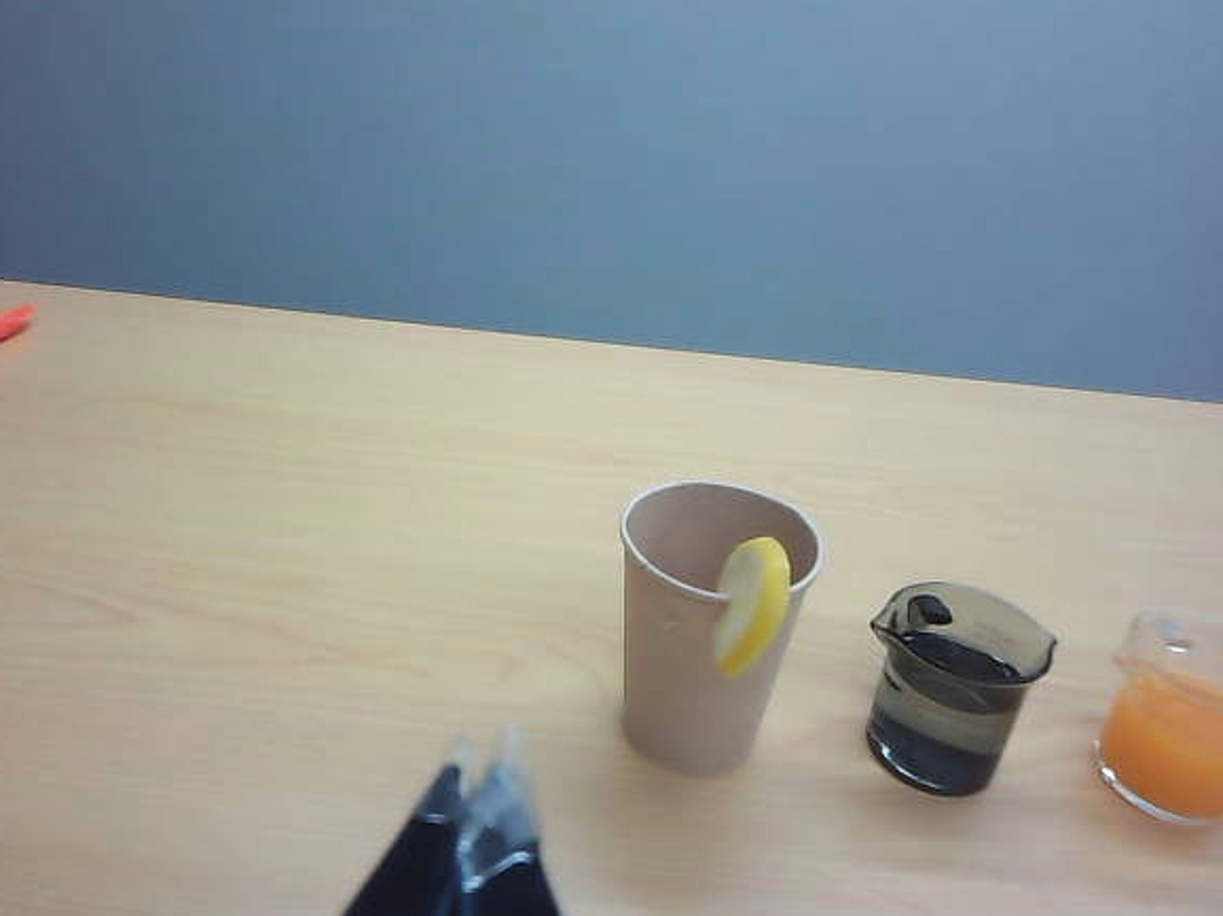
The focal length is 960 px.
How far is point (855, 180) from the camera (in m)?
0.683
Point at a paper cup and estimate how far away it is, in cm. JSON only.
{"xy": [688, 716], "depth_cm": 34.8}
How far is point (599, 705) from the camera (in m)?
0.397
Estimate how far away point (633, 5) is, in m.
0.649
